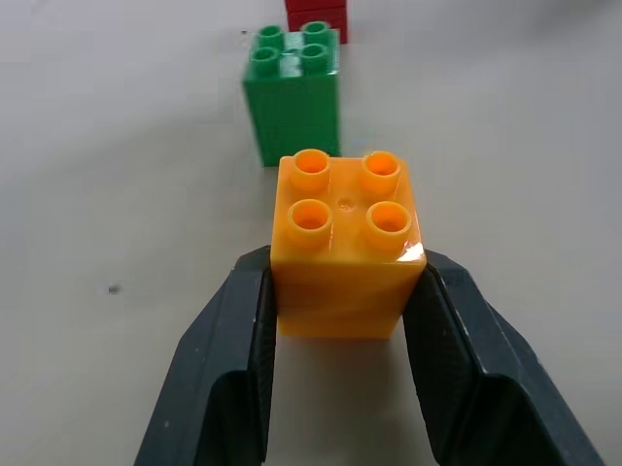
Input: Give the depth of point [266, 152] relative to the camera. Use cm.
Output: I'd estimate 15.7 cm.
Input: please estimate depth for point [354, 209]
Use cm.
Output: Depth: 8.7 cm.
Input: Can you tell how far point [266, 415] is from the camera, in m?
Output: It's roughly 0.075 m from the lens.
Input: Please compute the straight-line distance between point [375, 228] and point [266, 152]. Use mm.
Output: approx 92 mm
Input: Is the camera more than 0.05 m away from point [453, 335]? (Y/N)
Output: Y
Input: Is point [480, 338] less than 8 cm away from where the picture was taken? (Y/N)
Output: Y
